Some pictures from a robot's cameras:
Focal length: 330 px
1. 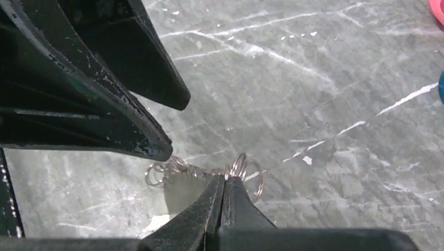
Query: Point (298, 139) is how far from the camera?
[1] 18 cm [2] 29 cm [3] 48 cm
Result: 2
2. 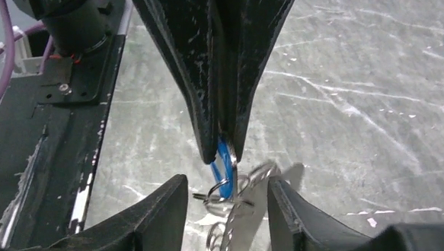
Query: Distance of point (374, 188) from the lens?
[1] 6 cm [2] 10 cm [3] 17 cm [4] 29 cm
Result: 4
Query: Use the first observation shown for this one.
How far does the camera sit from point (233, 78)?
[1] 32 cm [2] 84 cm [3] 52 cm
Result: 1
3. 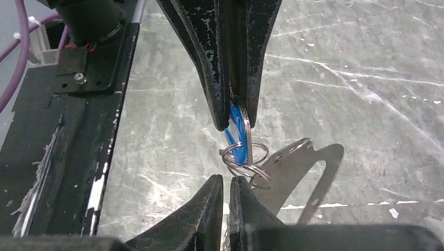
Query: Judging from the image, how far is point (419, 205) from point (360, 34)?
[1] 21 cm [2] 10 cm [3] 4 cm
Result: 1
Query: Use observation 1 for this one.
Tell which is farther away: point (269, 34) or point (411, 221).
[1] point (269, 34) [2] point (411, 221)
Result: 1
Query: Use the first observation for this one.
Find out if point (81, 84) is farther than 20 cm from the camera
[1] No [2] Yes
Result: 1
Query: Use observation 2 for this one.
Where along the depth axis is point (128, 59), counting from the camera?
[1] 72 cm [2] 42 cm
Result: 2
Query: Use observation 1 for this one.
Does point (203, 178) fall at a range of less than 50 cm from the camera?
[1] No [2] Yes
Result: 2
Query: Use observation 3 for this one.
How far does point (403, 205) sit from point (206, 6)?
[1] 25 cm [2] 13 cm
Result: 1
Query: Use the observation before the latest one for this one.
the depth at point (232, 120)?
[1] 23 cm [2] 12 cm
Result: 2
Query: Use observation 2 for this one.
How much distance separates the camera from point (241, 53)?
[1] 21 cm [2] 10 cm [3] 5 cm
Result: 2
